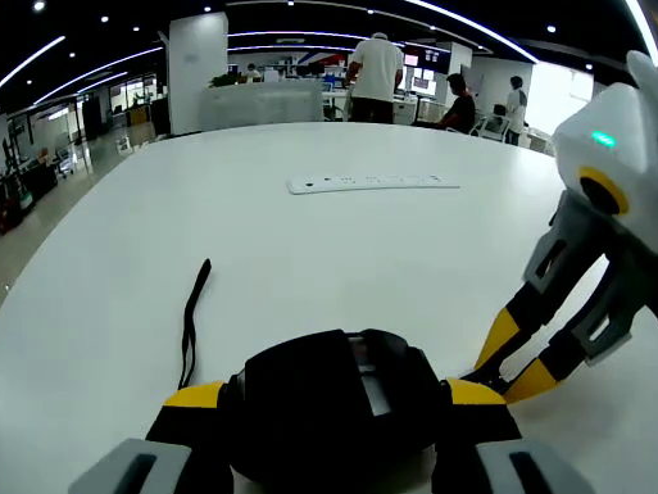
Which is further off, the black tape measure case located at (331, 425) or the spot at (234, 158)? The spot at (234, 158).
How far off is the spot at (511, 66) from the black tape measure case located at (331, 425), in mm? 7346 millimetres.
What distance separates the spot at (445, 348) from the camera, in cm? 16.9 centimetres.
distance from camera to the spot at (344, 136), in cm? 69.9 centimetres.
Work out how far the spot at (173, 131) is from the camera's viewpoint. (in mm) 4628 millimetres.
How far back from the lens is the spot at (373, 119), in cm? 270.9 centimetres.
